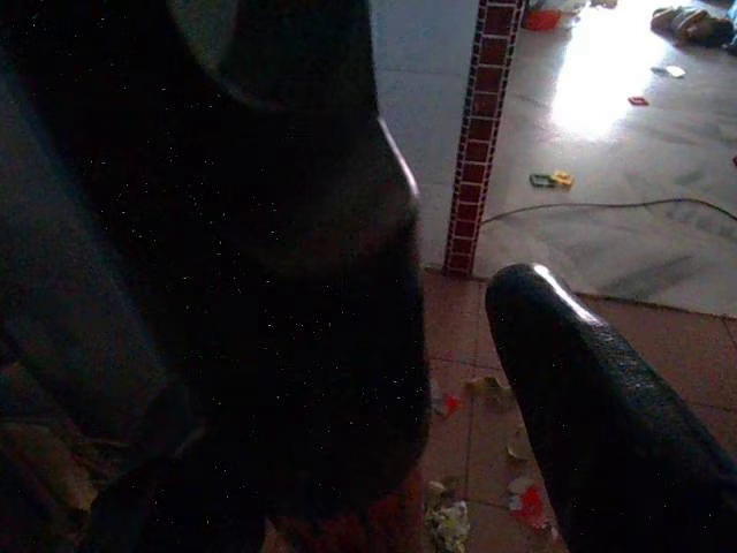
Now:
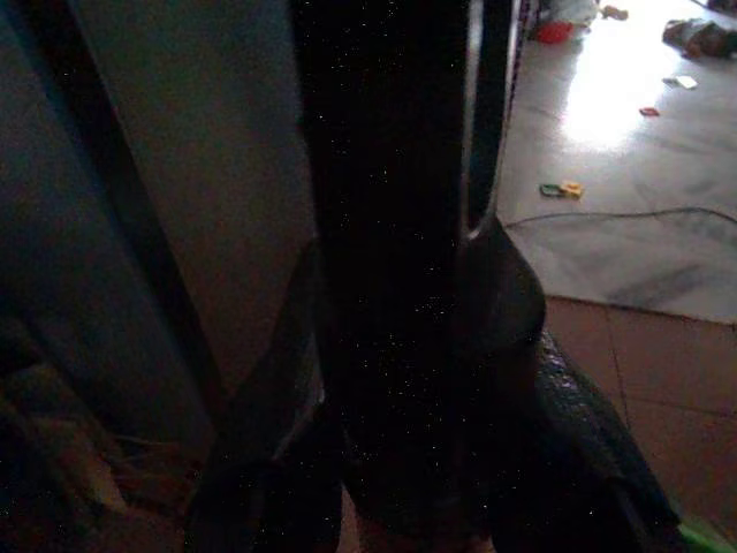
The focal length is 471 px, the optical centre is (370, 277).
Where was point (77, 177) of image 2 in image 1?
[40, 165]
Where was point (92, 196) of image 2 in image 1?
[58, 185]
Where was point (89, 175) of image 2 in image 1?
[53, 162]
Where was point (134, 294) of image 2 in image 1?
[108, 291]
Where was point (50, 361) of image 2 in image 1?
[20, 361]
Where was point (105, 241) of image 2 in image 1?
[74, 234]
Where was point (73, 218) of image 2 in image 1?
[37, 209]
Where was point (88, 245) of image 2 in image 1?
[55, 239]
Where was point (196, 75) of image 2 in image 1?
hidden
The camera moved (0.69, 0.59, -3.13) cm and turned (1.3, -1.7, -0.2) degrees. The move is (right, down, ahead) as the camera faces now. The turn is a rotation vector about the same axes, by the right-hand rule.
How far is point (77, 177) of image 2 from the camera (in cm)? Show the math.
Same point in image 1: (40, 165)
Lens distortion: small
With the camera's turn undone = (40, 165) rotated by (-1.3, 1.7, 0.2) degrees = (62, 177)
Parallax in x = 62 - 77 = -15 px
Pixels from centre = 62 - 370 = -308 px
Depth = (focal length * move right - pixels from centre * move ahead) / parallax = (471 * 0.69 - (-308) * (-3.13)) / (-15) = (324.99 - 964.04) / (-15) = -639.05 / (-15) = 42.6 cm
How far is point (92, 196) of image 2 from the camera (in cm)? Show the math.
Same point in image 1: (58, 185)
Lens distortion: small
With the camera's turn undone = (58, 185) rotated by (-1.3, 1.7, 0.2) degrees = (79, 197)
Parallax in x = 79 - 92 = -13 px
Pixels from centre = 79 - 370 = -291 px
Depth = (focal length * move right - pixels from centre * move ahead) / parallax = (471 * 0.69 - (-291) * (-3.13)) / (-13) = (324.99 - 910.83) / (-13) = -585.84 / (-13) = 45.1 cm
